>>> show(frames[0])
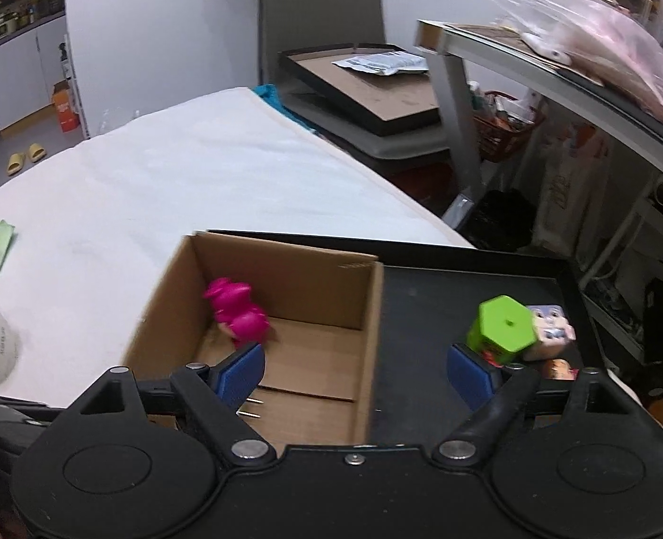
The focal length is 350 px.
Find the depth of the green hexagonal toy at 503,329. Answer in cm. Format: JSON {"answer_cm": 26.3}
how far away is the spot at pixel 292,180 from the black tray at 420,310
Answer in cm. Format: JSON {"answer_cm": 24.8}
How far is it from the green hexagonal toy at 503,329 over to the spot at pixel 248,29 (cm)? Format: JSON {"answer_cm": 168.0}
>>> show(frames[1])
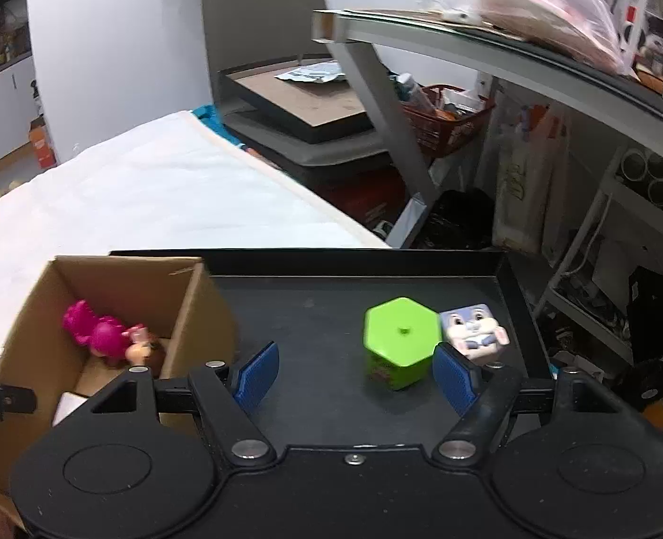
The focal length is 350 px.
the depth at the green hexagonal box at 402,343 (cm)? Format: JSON {"answer_cm": 22.7}
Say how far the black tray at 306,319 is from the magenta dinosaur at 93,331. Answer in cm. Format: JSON {"answer_cm": 18.0}
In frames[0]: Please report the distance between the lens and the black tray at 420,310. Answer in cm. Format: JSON {"answer_cm": 32.9}
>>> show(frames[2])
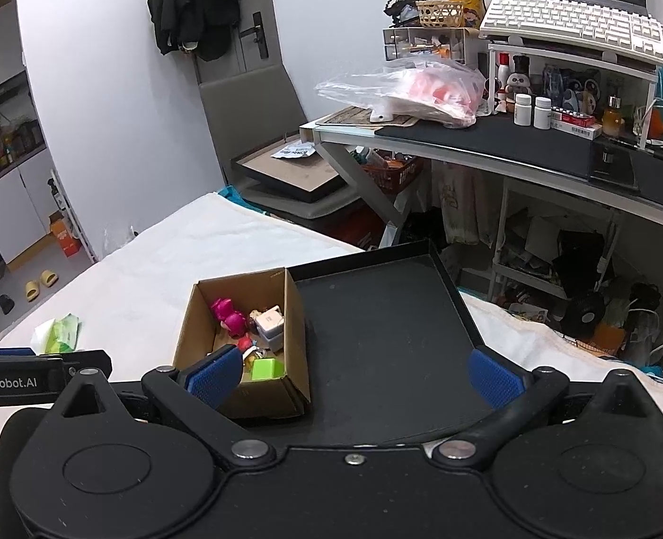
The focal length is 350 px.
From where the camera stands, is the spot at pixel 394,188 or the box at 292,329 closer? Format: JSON {"answer": "box at 292,329"}
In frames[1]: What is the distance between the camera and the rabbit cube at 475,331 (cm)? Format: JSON {"answer_cm": 23.8}
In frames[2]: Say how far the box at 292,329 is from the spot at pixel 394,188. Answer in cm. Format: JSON {"answer_cm": 54.1}
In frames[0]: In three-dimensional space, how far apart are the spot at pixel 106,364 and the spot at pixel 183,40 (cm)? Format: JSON {"answer_cm": 149.5}
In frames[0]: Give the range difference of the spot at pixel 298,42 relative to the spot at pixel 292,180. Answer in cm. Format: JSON {"answer_cm": 28.2}
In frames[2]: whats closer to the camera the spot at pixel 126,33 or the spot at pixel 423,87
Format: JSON {"answer": "spot at pixel 423,87"}
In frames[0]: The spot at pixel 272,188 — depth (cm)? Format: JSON {"answer_cm": 44.7}
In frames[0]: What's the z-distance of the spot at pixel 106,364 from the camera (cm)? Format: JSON {"answer_cm": 27.0}
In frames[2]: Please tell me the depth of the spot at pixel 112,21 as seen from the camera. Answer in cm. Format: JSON {"answer_cm": 114.4}
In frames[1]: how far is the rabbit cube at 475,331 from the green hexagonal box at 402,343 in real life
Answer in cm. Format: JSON {"answer_cm": 5.9}
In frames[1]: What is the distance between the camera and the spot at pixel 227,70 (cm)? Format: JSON {"answer_cm": 68.1}
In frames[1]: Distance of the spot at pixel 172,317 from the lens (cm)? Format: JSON {"answer_cm": 24.8}
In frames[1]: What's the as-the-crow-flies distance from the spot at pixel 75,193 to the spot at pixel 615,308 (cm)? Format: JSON {"answer_cm": 98.1}
